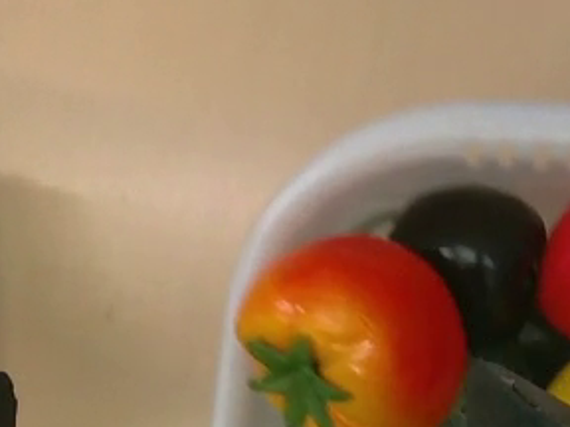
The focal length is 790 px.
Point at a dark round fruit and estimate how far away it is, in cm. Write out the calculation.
Location: (481, 250)
Edge pixels: (438, 189), (529, 316)
Size in pixels = √((529 − 438)² + (316 − 189)²) = 156 px
Physical size ≈ 6.0 cm
Distance from the camera = focal length × physical size ÷ size in pixels = 790 × 6.0 ÷ 156 = 30.4 cm
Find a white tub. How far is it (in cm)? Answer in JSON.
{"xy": [285, 200], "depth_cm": 29.6}
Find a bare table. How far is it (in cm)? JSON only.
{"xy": [123, 2], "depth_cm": 48.1}
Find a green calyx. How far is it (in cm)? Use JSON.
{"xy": [303, 386], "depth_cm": 26.4}
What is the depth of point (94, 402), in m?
0.49
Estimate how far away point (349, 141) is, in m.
0.29
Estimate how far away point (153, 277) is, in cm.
47.5
